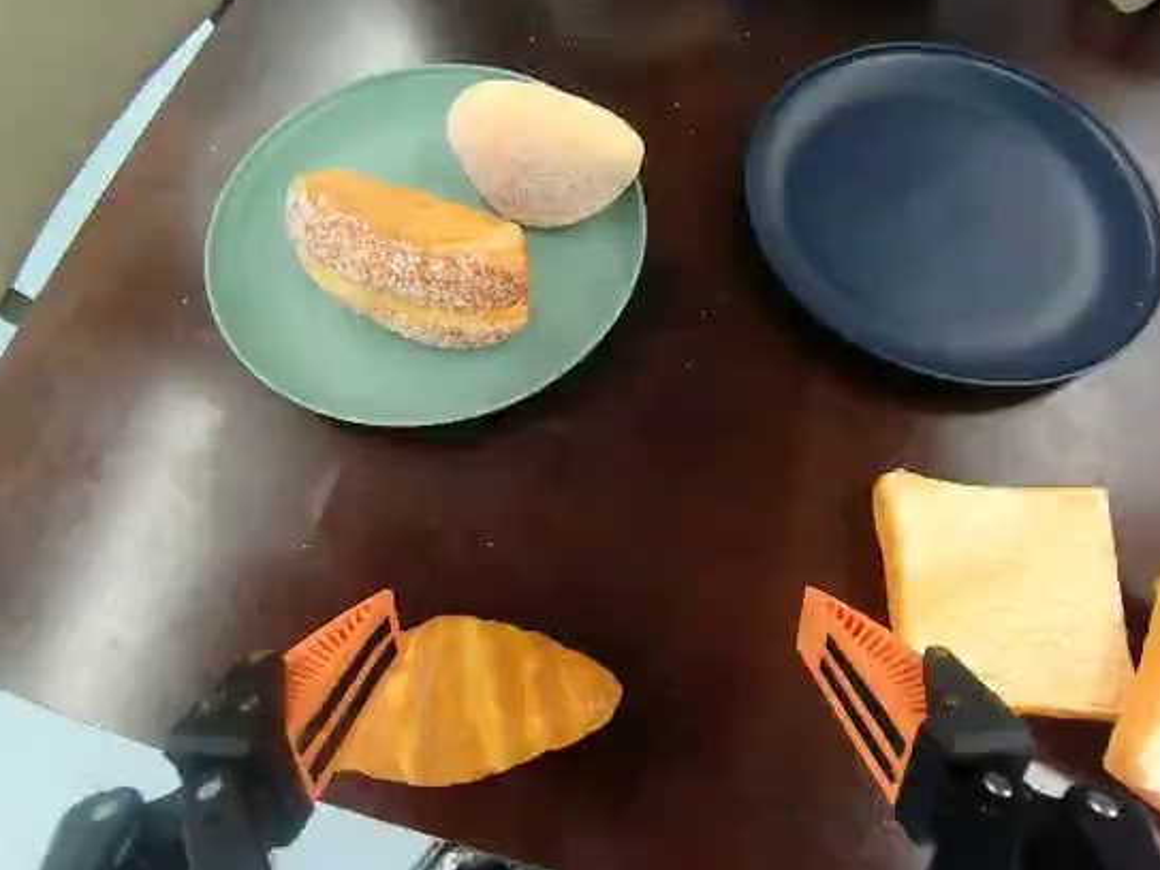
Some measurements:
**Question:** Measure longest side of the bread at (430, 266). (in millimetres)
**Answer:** 125 mm.

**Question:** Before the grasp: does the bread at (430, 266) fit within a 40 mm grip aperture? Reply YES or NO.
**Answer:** NO.

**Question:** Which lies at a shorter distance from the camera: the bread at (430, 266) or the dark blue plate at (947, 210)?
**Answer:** The bread.

